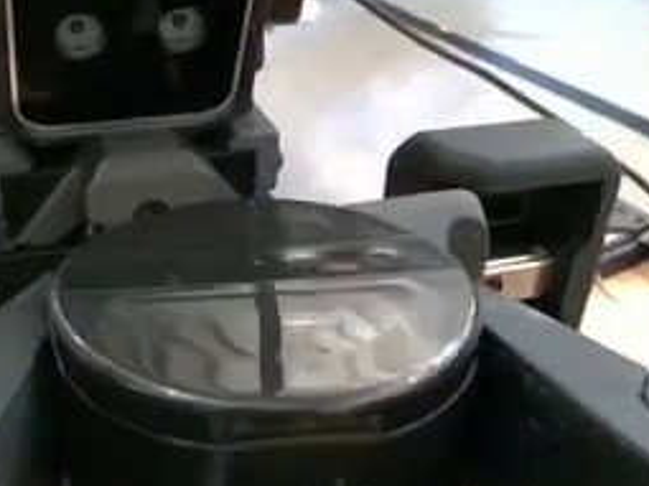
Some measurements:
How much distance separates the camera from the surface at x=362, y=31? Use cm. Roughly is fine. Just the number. 383
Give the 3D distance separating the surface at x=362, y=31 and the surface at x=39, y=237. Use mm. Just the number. 3820
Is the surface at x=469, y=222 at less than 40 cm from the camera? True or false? true
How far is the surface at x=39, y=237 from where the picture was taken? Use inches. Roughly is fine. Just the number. 6
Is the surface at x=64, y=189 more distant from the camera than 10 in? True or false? false
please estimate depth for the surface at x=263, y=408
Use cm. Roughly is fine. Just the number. 7
